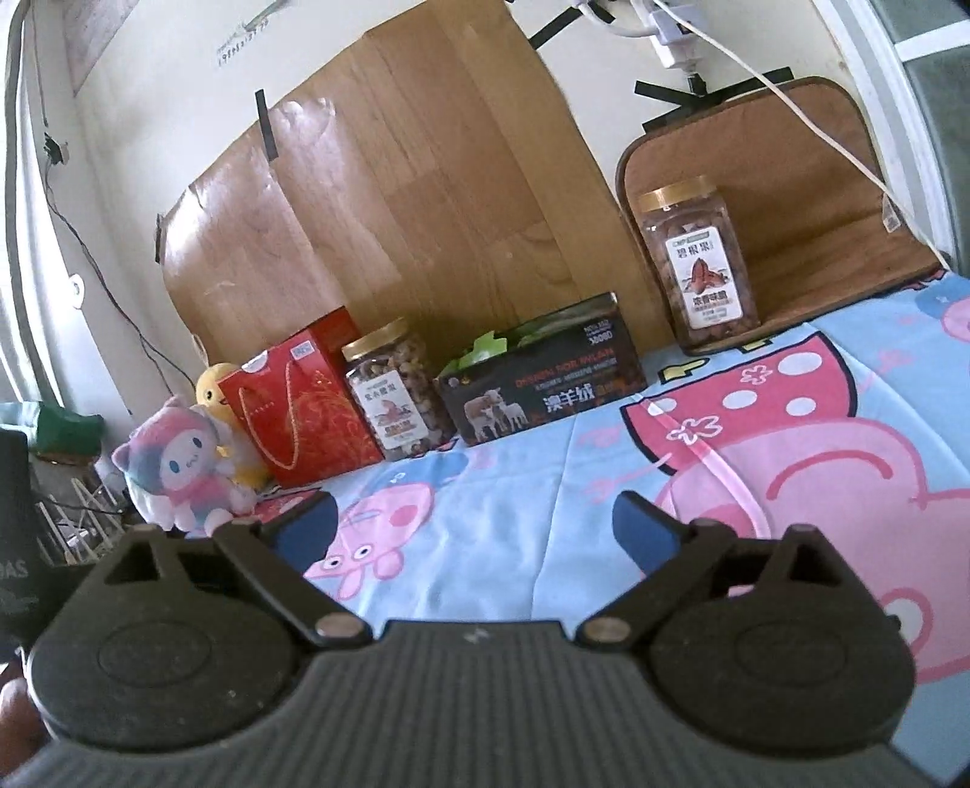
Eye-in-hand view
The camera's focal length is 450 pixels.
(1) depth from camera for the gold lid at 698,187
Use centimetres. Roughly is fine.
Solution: 37
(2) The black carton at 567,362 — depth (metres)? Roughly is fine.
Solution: 0.42
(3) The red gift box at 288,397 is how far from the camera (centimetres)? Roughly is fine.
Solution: 56
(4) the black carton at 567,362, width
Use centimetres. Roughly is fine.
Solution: 20
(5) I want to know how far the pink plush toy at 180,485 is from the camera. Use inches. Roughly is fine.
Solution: 20
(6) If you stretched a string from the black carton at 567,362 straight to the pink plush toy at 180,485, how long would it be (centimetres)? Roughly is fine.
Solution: 52
